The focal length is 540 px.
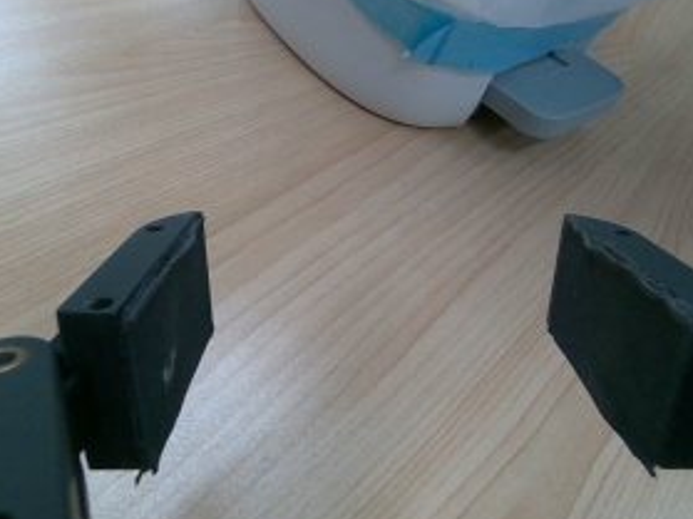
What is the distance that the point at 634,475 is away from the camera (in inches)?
6.71

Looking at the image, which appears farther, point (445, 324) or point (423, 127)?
point (423, 127)

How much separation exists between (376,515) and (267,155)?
141 mm

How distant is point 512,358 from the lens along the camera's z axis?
7.36 inches

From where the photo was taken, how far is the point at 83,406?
7.4 centimetres

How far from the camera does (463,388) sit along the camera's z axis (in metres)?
0.18

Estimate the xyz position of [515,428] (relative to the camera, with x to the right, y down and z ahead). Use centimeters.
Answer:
(5.4, 5.4, 17.2)

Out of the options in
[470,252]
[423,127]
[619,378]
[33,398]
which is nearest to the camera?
[33,398]

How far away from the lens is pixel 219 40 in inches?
10.24

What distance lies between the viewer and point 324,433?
15.8cm

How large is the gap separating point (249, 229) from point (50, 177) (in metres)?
0.07

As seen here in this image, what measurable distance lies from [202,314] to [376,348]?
82 millimetres

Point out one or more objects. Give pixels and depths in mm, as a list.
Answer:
- rice cooker (406,45): 214 mm

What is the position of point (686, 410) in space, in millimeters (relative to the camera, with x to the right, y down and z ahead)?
(48, 22, 76)

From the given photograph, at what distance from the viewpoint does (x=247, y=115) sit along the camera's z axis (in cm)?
23.2

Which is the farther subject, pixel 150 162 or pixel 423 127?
pixel 423 127

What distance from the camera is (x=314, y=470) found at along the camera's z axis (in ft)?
0.50

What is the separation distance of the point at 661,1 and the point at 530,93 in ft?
0.87
